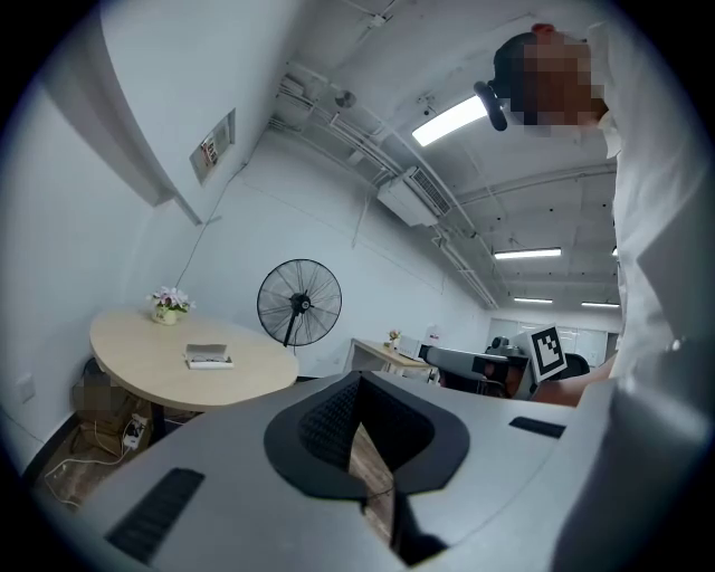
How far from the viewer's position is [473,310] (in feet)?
16.986

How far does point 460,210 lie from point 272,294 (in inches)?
110.46

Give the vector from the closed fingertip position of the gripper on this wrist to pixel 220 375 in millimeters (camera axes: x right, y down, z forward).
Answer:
(-472, 251, 320)

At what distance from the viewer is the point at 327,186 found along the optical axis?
218.6cm

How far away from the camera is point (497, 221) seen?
9.220 feet

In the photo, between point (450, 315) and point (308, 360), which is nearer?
point (308, 360)

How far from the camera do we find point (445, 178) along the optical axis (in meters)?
2.246

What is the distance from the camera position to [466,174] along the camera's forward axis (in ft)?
6.604

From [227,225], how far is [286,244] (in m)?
0.722

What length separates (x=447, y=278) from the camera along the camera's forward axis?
13.197 feet

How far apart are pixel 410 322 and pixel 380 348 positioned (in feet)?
4.155

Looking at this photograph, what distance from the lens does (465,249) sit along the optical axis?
12.571 feet

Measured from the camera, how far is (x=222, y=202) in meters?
1.459

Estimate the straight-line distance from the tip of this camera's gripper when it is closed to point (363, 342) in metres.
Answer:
2.377

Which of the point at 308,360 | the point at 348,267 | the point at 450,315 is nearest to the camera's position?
the point at 308,360

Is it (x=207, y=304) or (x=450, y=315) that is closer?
(x=207, y=304)

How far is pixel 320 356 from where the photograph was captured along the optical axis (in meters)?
2.206

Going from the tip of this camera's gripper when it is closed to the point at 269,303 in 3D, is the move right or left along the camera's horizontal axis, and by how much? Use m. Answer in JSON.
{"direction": "left", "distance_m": 0.758}

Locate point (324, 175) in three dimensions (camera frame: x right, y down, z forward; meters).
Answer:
(-0.489, -1.588, 2.143)

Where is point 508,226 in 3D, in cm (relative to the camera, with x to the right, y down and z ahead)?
(319.2, -126.9, 274.7)

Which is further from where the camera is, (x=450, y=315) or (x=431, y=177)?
(x=450, y=315)

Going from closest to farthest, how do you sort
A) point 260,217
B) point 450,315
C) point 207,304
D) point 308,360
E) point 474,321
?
point 207,304
point 260,217
point 308,360
point 450,315
point 474,321

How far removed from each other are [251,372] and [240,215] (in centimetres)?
181.1

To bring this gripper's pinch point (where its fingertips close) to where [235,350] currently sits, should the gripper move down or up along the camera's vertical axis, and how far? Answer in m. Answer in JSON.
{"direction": "down", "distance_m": 0.258}

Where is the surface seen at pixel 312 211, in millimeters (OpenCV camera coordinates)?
(-618, -994, 2096)

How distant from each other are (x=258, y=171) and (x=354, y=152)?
4.397 feet

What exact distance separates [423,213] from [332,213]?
4.741 ft
